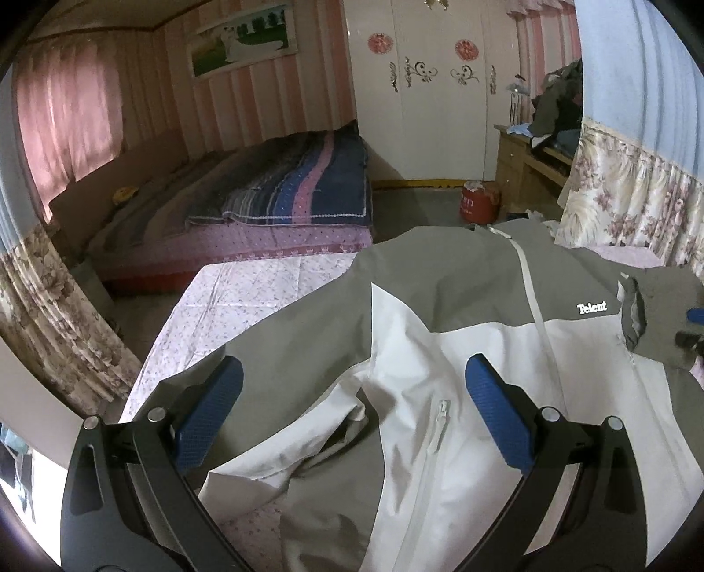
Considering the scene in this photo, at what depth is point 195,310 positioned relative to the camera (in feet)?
1.180

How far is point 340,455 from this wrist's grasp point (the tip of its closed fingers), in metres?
0.117

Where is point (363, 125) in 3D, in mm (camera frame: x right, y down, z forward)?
(89, -1391, 2132)

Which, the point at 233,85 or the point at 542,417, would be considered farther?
the point at 233,85

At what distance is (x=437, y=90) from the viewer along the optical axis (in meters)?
1.868

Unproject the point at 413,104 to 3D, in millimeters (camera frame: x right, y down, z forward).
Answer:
(527, -1561, 1972)

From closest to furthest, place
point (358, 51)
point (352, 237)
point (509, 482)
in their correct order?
point (509, 482)
point (352, 237)
point (358, 51)

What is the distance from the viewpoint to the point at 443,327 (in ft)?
0.855

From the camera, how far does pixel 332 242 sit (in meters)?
1.241

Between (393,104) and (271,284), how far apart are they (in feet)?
7.463

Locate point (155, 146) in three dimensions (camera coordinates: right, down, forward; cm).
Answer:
(-221.5, -152.5, 215.9)

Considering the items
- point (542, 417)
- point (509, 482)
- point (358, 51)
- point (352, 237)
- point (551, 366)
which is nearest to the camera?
point (542, 417)

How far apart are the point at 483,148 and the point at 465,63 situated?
0.867 meters

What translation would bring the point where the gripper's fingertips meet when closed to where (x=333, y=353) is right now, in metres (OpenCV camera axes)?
(-0.017, 0.028, 0.105)

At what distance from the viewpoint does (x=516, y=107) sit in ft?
5.696

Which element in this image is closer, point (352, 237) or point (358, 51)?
point (352, 237)

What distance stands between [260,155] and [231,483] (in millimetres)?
2351

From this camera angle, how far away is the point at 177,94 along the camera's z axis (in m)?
2.163

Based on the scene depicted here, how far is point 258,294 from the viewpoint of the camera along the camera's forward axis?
1.222 feet

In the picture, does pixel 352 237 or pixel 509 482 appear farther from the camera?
pixel 352 237

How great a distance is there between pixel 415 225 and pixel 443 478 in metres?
1.903

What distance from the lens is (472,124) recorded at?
6.670 ft

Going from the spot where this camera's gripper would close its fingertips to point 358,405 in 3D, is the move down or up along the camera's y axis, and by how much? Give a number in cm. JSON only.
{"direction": "down", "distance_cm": 5.6}

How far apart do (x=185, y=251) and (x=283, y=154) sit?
1095 mm

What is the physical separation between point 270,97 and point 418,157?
1731 millimetres

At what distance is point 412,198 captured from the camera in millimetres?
2312

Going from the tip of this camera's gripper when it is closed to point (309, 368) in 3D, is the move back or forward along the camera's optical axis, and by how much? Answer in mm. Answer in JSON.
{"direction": "forward", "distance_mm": 99}
